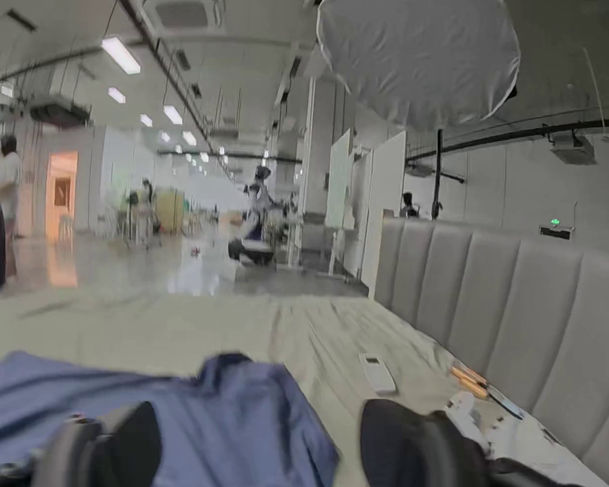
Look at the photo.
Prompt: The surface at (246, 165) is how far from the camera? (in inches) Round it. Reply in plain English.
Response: 283 inches, roughly.

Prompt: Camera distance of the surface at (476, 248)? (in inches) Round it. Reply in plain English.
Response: Close to 25 inches.

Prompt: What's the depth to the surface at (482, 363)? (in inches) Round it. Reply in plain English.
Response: Its depth is about 22 inches.

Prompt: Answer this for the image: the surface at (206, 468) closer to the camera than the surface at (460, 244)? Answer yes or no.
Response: Yes

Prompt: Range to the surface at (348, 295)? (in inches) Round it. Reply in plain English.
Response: Depth: 123 inches.

